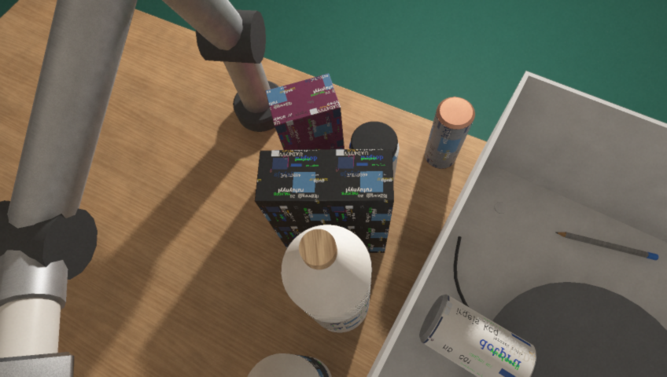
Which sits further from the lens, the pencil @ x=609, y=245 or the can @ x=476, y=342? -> pencil
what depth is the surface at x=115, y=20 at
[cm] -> 33.9
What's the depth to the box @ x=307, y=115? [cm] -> 55.1
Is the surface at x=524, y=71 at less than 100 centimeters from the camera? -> no
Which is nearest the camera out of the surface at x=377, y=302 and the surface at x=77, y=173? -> surface at x=77, y=173
